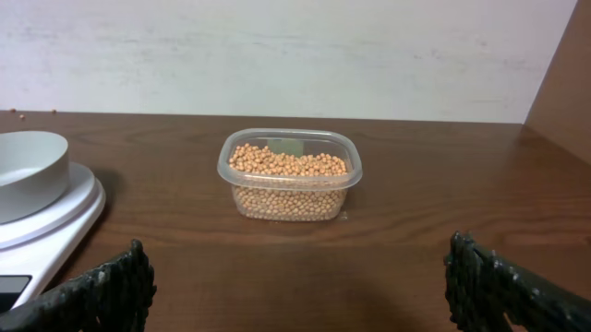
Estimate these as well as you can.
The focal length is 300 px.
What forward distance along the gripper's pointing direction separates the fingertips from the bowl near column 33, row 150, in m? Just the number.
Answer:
0.24
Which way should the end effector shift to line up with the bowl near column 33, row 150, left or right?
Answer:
left
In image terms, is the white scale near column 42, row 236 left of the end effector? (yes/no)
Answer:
Yes.
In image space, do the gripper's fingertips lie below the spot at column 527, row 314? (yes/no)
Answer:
No.
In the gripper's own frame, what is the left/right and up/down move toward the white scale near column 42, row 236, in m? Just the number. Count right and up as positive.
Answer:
(-0.24, -0.11)
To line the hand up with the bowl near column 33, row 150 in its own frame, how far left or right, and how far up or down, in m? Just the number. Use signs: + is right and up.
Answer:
(-0.29, -0.05)
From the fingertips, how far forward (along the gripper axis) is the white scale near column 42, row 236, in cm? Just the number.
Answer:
15
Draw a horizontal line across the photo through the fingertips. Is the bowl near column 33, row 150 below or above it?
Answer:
Above.
